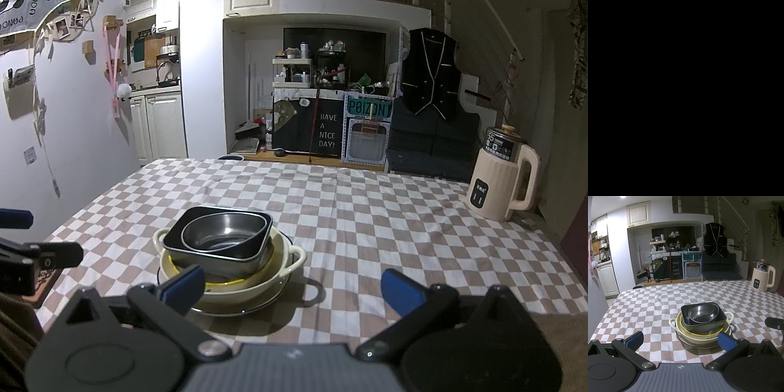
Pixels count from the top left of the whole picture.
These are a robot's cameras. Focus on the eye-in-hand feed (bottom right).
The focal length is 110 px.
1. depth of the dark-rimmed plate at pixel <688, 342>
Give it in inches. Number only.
12.9
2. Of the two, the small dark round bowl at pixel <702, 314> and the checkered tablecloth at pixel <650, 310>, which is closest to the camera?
small dark round bowl
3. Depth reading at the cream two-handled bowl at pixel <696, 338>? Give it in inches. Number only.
12.1
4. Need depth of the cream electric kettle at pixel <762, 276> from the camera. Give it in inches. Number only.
26.2
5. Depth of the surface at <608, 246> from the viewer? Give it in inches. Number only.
73.8
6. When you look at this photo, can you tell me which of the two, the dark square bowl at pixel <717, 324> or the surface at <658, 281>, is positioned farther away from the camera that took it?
surface at <658, 281>
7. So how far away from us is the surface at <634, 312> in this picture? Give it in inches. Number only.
20.3
